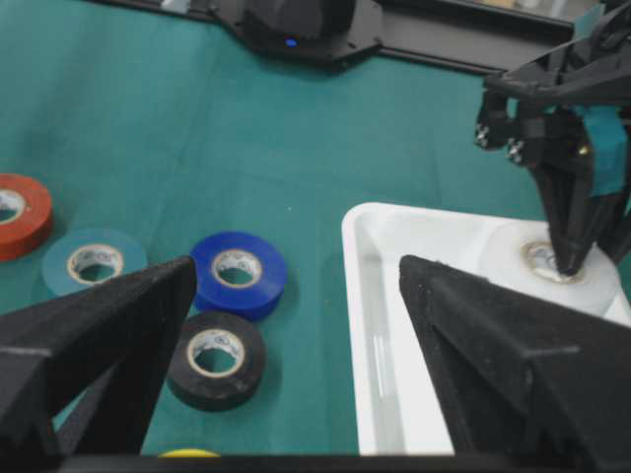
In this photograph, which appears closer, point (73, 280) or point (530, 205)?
point (73, 280)

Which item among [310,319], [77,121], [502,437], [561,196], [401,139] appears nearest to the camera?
[502,437]

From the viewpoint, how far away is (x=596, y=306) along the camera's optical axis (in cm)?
40.1

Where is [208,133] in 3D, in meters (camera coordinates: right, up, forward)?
(-0.094, 0.102, 0.582)

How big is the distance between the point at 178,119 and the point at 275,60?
0.497ft

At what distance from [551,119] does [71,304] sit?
32.3cm

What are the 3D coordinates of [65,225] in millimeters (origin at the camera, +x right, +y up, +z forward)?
(-184, 15, 479)

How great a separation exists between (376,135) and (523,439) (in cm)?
53.7

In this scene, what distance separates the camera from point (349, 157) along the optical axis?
59.7 cm

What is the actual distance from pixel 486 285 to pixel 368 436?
26.8cm

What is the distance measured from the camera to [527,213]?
0.592 metres

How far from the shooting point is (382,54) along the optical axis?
2.381 ft

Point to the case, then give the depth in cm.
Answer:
[357, 297], 43.8 cm

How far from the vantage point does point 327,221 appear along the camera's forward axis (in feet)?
1.755

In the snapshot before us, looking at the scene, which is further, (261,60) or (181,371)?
(261,60)

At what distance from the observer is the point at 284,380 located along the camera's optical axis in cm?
42.6

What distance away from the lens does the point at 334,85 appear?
67.3cm

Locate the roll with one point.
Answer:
[513, 258]

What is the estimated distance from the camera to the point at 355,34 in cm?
71.0
